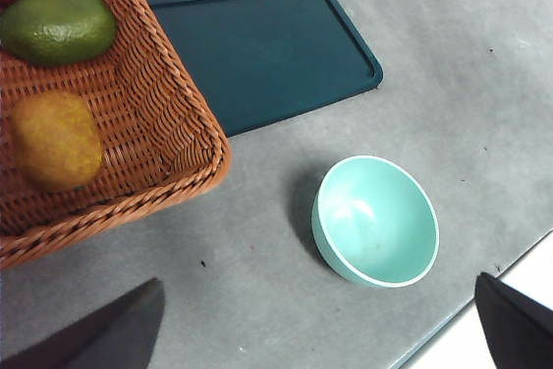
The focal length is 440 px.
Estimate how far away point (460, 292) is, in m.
0.458
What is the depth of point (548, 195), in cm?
59.1
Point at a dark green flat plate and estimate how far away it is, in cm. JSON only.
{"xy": [264, 53], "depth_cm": 48.0}
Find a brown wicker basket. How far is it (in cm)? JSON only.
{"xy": [148, 91], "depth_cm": 36.5}
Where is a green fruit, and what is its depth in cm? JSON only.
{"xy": [60, 26], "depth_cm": 32.8}
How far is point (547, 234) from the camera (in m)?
0.556
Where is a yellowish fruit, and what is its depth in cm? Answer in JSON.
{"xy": [54, 140], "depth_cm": 29.0}
